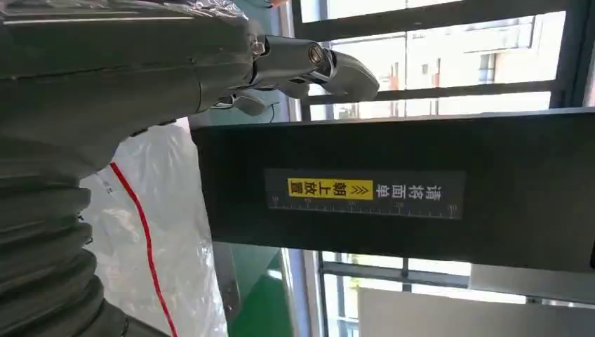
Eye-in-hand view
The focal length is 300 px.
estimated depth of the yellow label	28.5 cm
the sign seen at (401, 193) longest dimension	17.5 cm
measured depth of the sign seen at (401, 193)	25.6 cm
